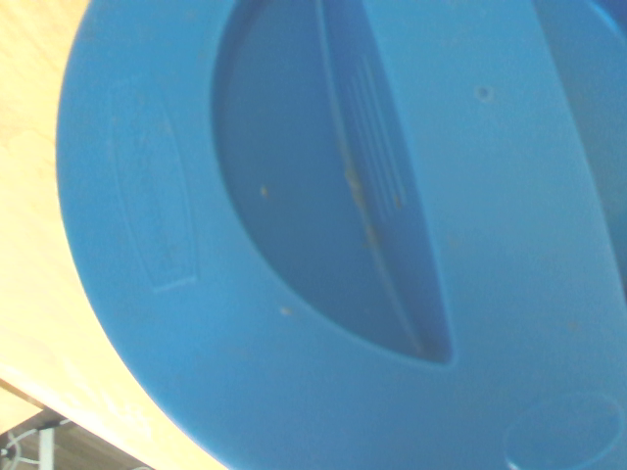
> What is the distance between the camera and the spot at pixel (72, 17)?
11.6 inches
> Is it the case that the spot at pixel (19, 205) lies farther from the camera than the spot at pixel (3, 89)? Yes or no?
yes
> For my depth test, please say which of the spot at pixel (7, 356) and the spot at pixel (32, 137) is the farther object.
the spot at pixel (7, 356)
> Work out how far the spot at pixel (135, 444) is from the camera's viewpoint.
22.5 inches
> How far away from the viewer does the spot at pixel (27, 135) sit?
12.9 inches
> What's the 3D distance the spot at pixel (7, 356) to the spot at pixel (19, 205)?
6.1 inches
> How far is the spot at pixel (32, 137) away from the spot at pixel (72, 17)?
2.9 inches
